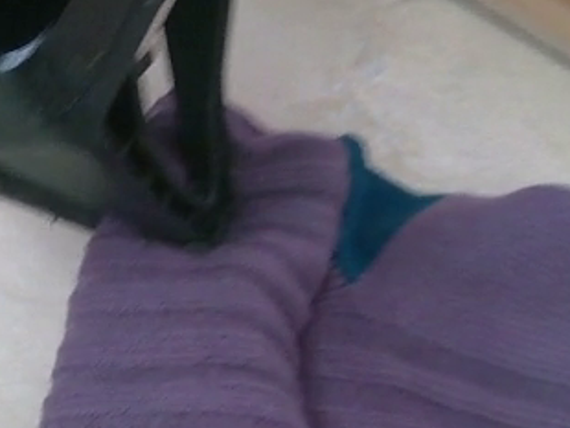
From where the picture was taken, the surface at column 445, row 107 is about 219 mm away.
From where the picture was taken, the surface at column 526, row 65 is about 231 mm away.
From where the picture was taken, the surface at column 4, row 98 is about 79 mm away.
